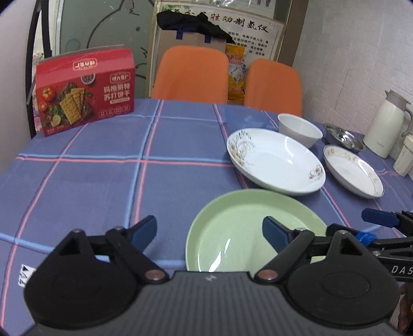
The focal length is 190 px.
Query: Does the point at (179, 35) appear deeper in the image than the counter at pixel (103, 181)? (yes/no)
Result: yes
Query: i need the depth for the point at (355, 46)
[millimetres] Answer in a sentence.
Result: From the lens, the point at (355, 46) is about 648 millimetres away.
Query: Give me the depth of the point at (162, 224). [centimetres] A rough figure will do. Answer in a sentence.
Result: Along the camera's viewing axis, the point at (162, 224) is 20 centimetres out.
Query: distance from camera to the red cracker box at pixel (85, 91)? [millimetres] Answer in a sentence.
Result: The distance between the lens and the red cracker box at pixel (85, 91) is 306 millimetres.
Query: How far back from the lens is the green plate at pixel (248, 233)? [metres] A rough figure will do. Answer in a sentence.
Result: The estimated depth of the green plate at pixel (248, 233) from the camera is 0.21 metres.
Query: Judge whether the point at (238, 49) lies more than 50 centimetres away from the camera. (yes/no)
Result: yes
